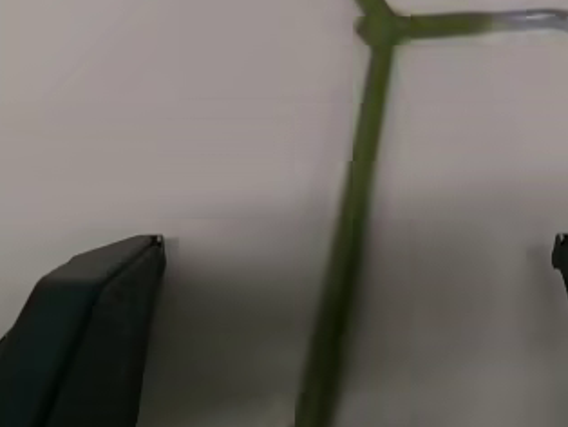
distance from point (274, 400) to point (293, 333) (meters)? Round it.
0.01 meters
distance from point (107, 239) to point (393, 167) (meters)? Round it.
0.05 meters
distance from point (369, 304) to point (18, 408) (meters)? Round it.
0.06 meters
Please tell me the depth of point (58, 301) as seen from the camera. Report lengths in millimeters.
72 millimeters
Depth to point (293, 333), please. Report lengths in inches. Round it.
4 inches
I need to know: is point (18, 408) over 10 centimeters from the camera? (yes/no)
no
